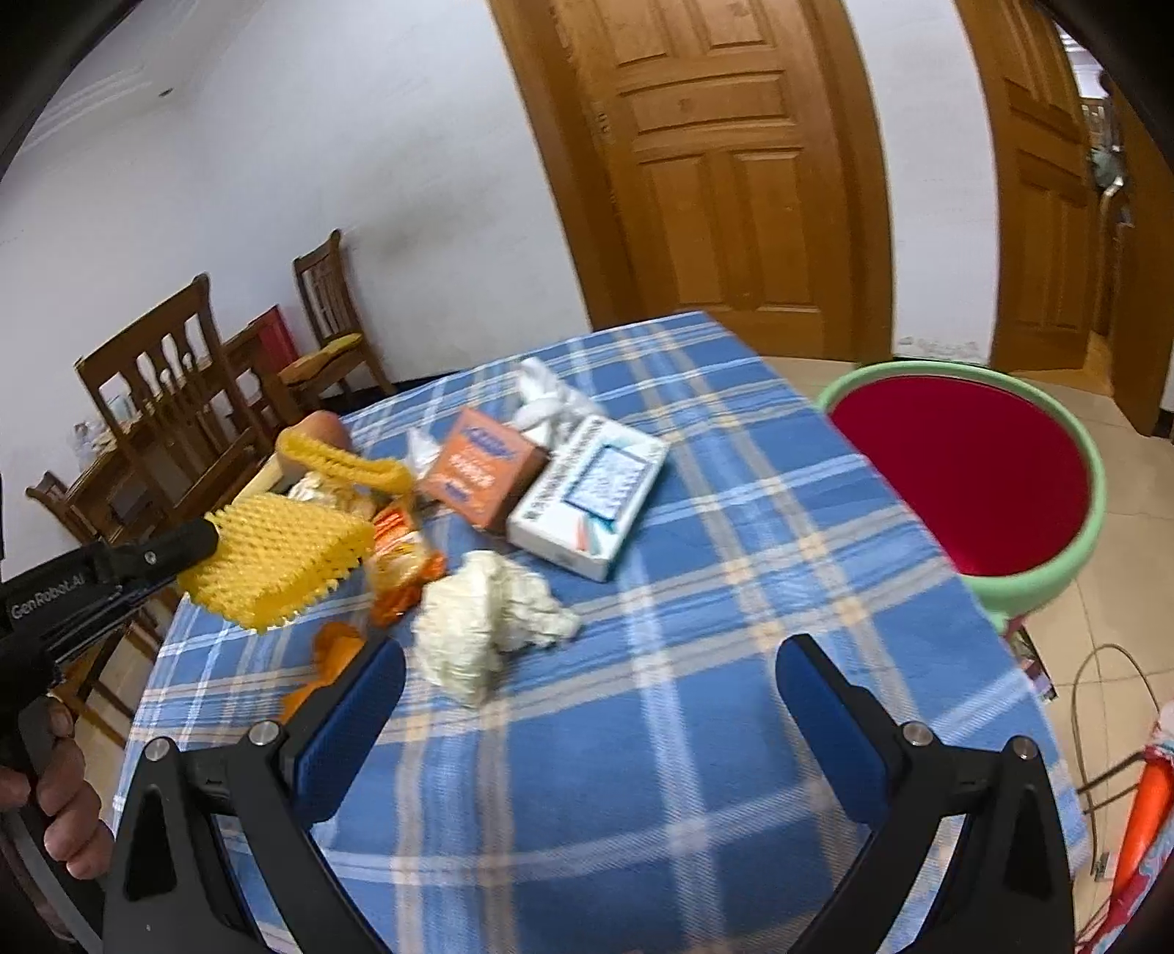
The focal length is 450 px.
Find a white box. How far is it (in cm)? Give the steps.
Pixel: (577, 514)
Endpoints: (543, 470), (636, 516)
Size in the image = √((636 − 543)² + (516 − 470)²) = 104 px
Actual size ≈ 5.0 cm
Distance from the camera = focal length × actual size / size in the image = 450 × 5.0 / 104 = 21.6 cm
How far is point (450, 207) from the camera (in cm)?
125.0
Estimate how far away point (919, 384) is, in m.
0.311
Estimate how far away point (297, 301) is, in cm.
172.8
